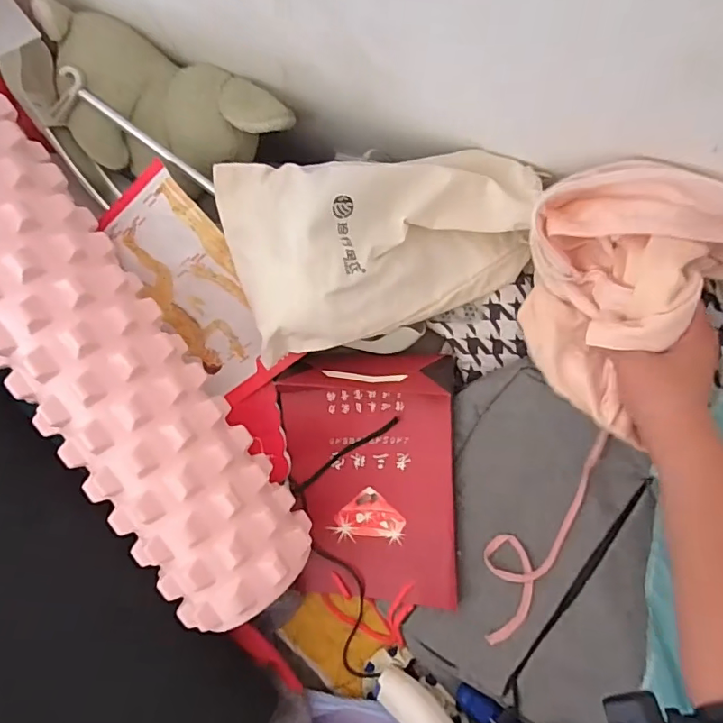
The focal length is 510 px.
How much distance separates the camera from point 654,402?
1.156ft

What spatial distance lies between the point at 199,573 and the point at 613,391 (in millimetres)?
334

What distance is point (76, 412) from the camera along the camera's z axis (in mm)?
360

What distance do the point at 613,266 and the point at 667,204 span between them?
2.14 inches

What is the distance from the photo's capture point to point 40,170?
38.7 cm

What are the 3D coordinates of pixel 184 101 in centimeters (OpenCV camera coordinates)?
(-15.5, -22.7, 44.1)

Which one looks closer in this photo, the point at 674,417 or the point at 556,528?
the point at 674,417

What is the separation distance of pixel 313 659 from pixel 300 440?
0.213 m

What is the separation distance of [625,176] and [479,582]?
1.134ft

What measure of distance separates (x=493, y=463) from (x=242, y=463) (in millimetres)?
214

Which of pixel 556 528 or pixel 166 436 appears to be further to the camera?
pixel 556 528

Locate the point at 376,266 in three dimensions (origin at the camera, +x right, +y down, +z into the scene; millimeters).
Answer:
(12, -77, 411)

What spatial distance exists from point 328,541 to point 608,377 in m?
0.282

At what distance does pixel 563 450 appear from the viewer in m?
0.421

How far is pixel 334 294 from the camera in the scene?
39.9 cm

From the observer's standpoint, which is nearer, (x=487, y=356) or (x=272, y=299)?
(x=272, y=299)

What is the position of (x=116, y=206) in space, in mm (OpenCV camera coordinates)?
(-212, -134, 439)

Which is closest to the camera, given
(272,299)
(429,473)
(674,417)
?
(674,417)

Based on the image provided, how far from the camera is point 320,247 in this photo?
0.393 metres

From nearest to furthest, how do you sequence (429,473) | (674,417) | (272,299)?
(674,417), (272,299), (429,473)

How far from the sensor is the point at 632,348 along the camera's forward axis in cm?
35.8

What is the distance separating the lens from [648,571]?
0.376m

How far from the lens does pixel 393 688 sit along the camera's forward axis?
452 millimetres
